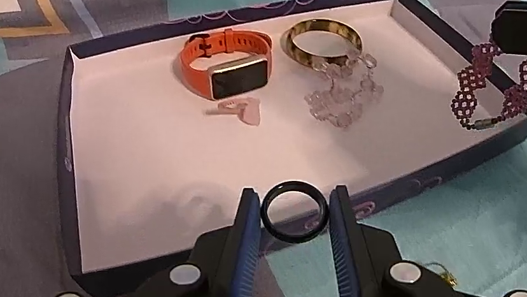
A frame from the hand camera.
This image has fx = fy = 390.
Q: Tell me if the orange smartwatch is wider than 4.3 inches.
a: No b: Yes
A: a: No
